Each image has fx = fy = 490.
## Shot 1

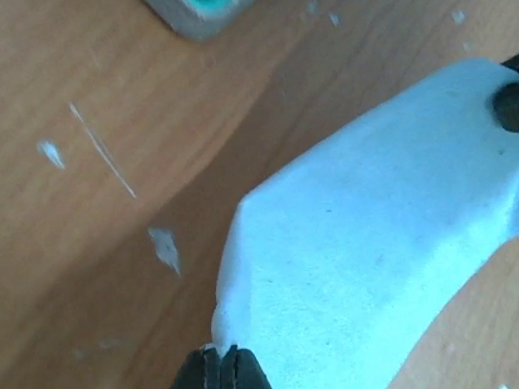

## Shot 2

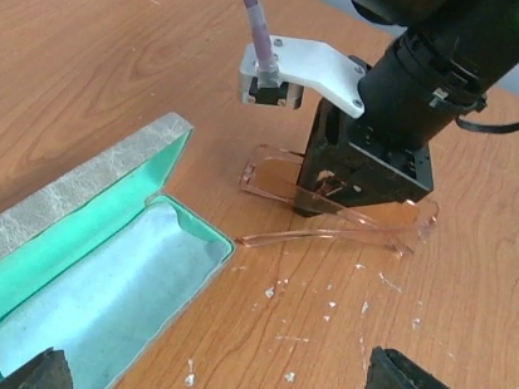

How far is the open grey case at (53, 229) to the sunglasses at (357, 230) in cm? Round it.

24 cm

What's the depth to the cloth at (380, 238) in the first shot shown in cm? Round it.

13 cm

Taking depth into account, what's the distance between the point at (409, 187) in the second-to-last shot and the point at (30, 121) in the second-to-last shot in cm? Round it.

10 cm

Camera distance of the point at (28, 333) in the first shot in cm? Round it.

11 cm

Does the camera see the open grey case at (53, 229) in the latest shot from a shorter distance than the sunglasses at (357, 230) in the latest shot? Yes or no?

yes

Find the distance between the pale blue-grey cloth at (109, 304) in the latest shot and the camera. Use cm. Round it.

27 cm

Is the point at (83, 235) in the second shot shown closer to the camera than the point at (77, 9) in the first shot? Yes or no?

no

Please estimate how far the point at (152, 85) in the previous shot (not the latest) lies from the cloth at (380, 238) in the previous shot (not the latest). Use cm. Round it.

8 cm

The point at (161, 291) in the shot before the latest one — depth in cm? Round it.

13 cm

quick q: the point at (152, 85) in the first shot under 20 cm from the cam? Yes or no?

yes

